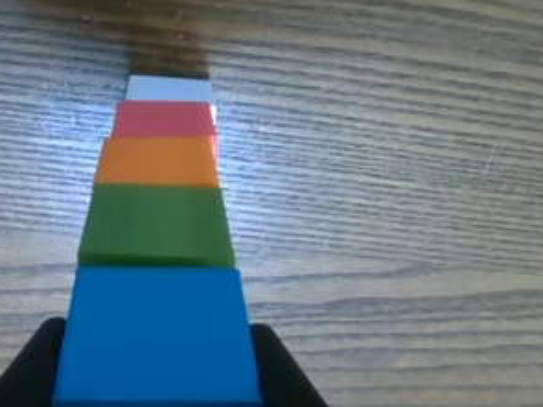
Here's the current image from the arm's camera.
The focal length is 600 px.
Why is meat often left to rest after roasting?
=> Resting lets the juices settle back through the meat so that it stays moist when carved.
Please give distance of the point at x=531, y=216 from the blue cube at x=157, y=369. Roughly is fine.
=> approximately 19 cm
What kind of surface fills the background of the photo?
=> A greyish wood-grain surface
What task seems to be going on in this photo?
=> Stacking or handling coloured blocks or cups
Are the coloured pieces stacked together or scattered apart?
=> They are lined up together in a single stack.
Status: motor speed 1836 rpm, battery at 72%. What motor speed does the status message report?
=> 1836 rpm
